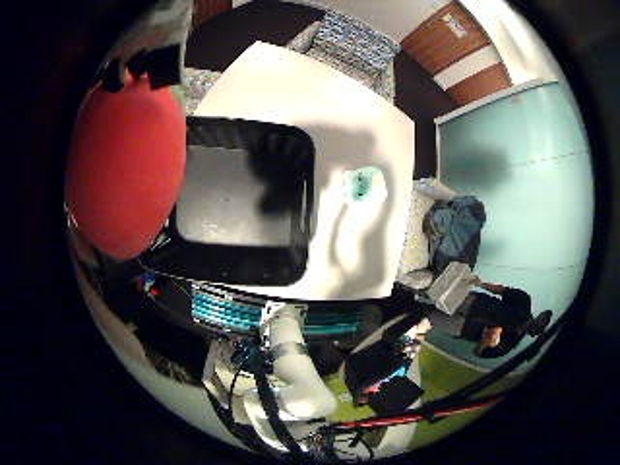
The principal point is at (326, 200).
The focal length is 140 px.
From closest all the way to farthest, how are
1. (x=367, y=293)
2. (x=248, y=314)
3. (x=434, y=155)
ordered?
1. (x=248, y=314)
2. (x=367, y=293)
3. (x=434, y=155)

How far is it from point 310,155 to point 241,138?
167 mm

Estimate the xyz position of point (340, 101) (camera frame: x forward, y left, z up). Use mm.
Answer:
(455, -43, 340)

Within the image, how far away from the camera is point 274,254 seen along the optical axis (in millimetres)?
312

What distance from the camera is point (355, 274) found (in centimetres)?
42.7

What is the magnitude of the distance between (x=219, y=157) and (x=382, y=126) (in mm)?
565

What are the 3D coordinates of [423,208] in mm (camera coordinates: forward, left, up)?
(1051, -781, -87)

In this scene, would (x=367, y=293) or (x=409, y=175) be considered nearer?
(x=367, y=293)

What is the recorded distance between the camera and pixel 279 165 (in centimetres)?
36.4

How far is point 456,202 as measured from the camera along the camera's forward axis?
40.37 inches

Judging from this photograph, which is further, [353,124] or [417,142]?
[417,142]

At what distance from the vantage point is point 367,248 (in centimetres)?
44.9

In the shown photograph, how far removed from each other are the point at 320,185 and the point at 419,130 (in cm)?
240.1

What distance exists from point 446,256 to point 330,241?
1.19 meters

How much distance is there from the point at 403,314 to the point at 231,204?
138.2 cm

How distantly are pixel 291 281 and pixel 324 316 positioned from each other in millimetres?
336

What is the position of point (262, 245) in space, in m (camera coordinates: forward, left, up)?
(0.334, 0.163, -0.119)

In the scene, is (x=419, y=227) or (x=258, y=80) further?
(x=419, y=227)

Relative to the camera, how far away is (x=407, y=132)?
0.58 meters

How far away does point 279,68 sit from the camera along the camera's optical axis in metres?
0.38

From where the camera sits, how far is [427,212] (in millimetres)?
1069

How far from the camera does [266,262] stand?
27.7 cm

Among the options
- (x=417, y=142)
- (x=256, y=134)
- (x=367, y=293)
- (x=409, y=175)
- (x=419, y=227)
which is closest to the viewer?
(x=256, y=134)
